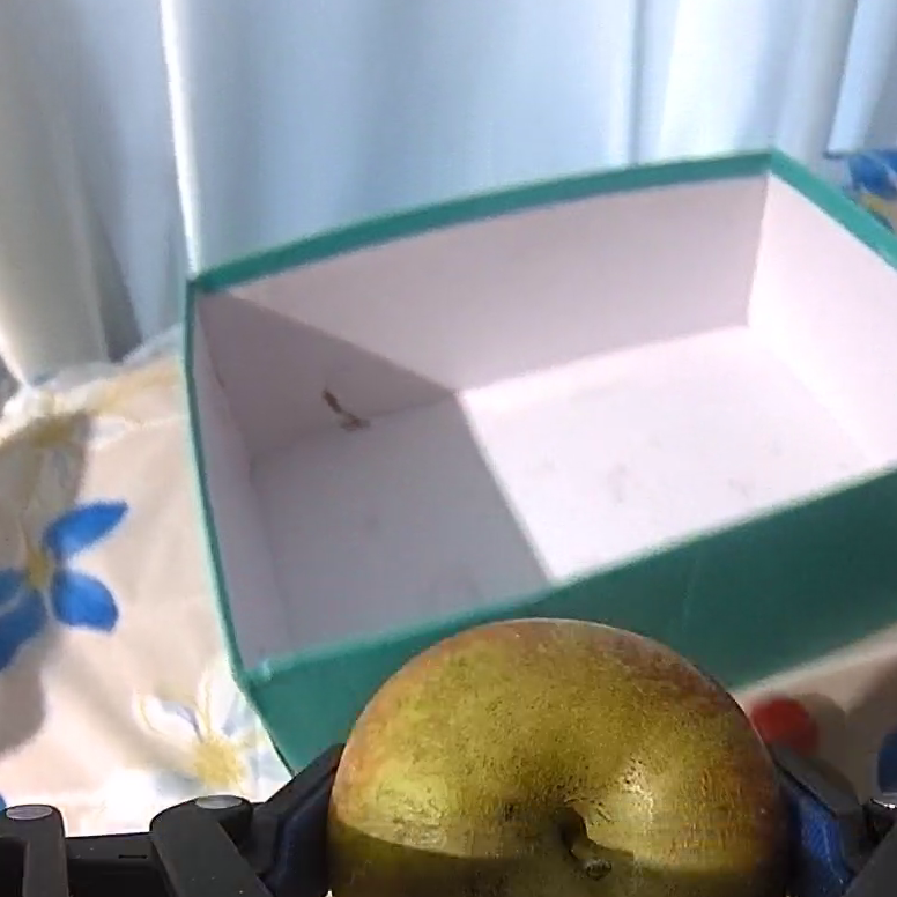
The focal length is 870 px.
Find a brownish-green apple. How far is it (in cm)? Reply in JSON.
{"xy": [560, 810], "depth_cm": 10.2}
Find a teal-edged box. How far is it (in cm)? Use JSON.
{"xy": [688, 403], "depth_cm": 42.0}
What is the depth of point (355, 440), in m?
0.406
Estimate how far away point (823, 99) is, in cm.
58.4
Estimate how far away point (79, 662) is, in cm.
33.2
